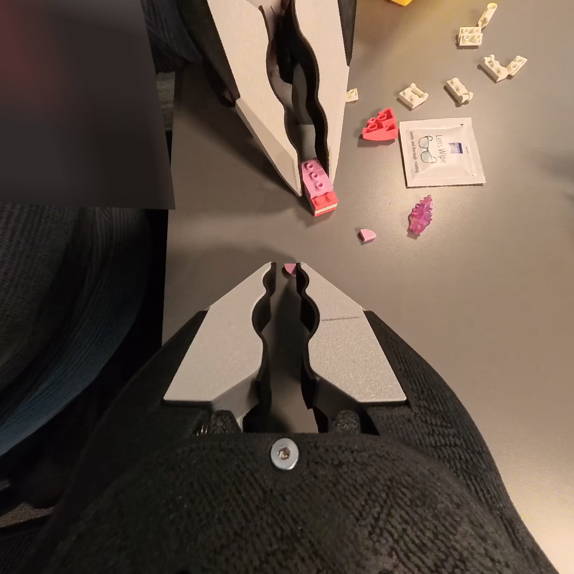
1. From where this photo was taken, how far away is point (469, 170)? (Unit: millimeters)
Close to 164 mm.
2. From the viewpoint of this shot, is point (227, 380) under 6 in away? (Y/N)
Y
